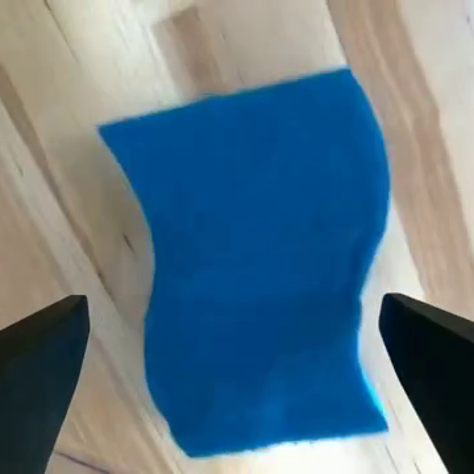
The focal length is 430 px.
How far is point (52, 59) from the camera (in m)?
0.11
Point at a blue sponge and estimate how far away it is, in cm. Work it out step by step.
Pixel: (253, 165)
Endpoints: (154, 290), (375, 248)
Apparent size = √((375 − 154)² + (290 − 248)²) = 225 px
Physical size ≈ 6.5 cm
Distance from the camera = focal length × physical size / apparent size = 430 × 6.5 / 225 = 12.4 cm
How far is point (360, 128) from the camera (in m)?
0.11
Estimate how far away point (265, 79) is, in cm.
11.1
